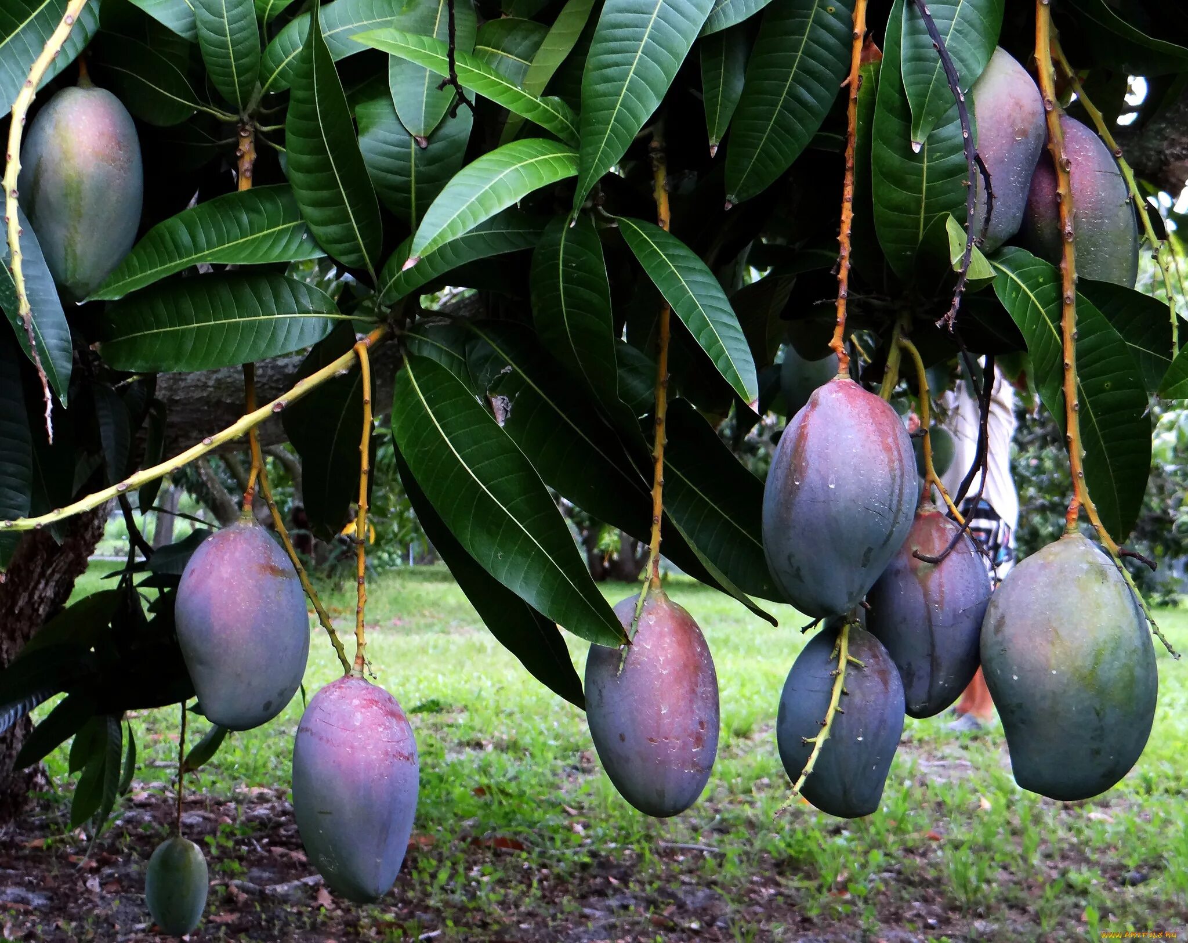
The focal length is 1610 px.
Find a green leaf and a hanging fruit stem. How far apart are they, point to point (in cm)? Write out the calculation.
Green leaf: at (494, 499), depth ≈ 83.2 cm
Hanging fruit stem: at (659, 383), depth ≈ 84.1 cm
Gap in the image plane ≈ 10.5 cm
Depth gap = 84.1 − 83.2 = 0.9 cm
Distance = √(gap in the image plane² + depth gap²) = √(10.5² + 0.9²) = 10.5 cm
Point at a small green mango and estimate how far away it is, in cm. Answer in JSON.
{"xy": [82, 185], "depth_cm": 84.8}
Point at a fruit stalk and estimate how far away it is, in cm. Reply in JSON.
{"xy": [361, 509], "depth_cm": 79.9}
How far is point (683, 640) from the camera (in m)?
0.832
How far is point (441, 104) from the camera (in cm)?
87.9
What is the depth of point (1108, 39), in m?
0.888
